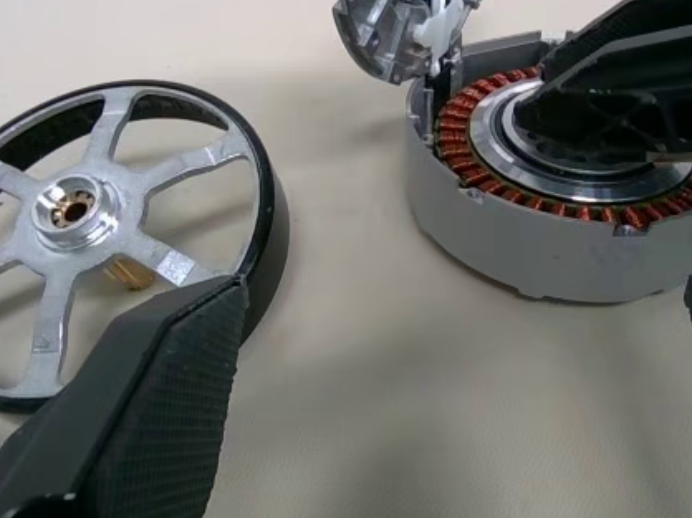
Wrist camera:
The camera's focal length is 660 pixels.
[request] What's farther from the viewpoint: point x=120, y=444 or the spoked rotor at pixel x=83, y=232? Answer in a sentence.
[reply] Between point x=120, y=444 and the spoked rotor at pixel x=83, y=232, the object deeper in the scene is the spoked rotor at pixel x=83, y=232.
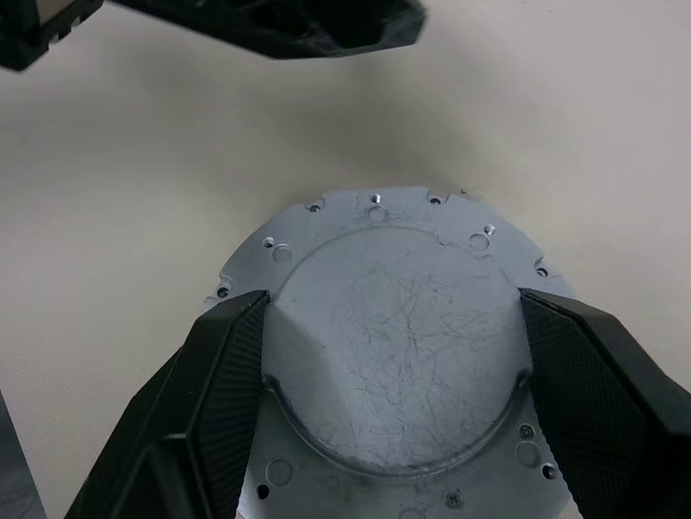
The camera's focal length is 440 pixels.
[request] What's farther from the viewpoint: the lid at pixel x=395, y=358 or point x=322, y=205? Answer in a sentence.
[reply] Between the lid at pixel x=395, y=358 and point x=322, y=205, the object deeper in the scene is point x=322, y=205.
